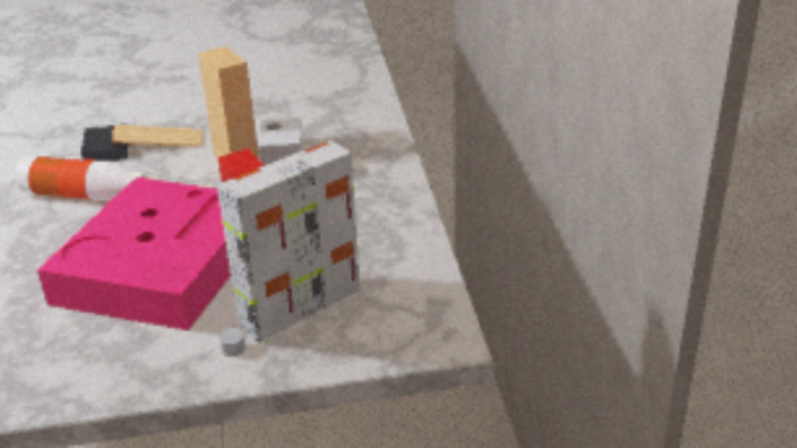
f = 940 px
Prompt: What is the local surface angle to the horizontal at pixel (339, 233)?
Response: 90°

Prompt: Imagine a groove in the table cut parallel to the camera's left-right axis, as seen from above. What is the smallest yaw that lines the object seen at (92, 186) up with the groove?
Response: 12°

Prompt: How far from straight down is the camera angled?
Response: 56°

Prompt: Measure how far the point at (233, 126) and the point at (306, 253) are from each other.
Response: 31.9 cm

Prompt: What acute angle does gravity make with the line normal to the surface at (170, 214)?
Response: 0°

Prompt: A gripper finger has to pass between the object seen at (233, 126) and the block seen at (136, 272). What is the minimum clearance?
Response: 10.6 cm

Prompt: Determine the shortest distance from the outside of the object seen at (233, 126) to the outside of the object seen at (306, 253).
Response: 27.1 cm

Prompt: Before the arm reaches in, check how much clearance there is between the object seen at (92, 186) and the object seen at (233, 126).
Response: 10.3 cm

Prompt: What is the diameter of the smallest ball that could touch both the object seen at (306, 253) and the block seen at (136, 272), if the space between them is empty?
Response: 4.7 cm

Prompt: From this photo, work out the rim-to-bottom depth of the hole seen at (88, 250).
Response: 0.4 cm

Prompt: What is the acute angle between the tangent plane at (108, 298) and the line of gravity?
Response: 0°

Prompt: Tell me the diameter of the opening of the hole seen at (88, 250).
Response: 5.3 cm

